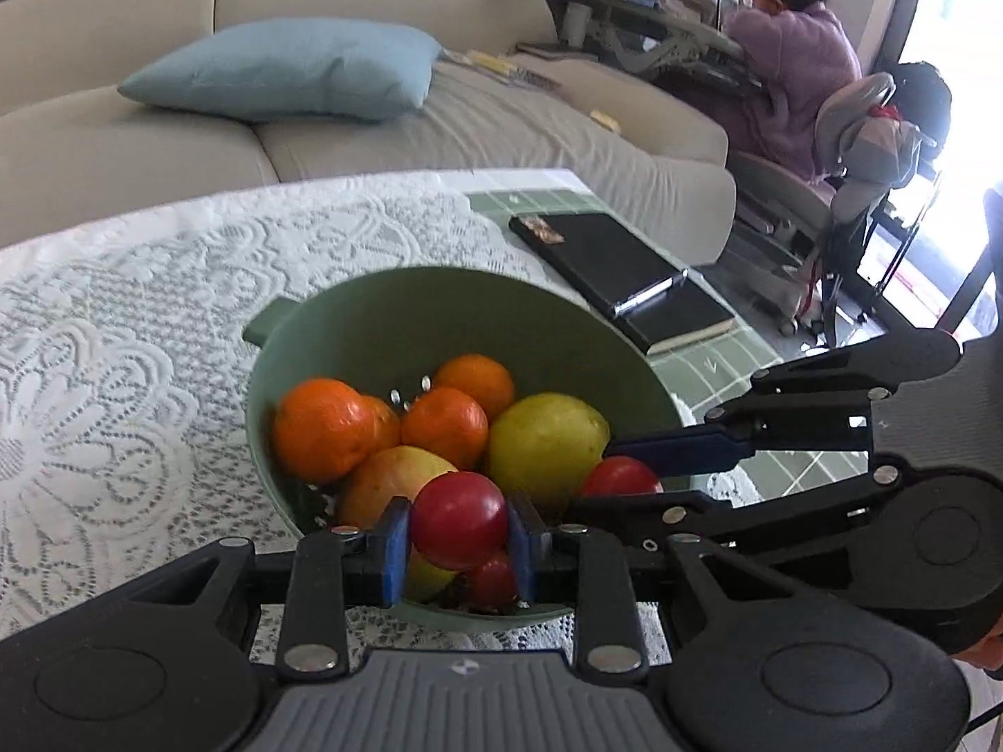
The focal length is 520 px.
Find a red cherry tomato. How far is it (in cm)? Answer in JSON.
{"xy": [459, 515], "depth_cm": 13.8}
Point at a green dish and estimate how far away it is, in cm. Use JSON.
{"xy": [378, 333], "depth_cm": 27.8}
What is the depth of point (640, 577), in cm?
9.4
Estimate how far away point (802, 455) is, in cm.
35.8
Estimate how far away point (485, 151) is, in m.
0.687
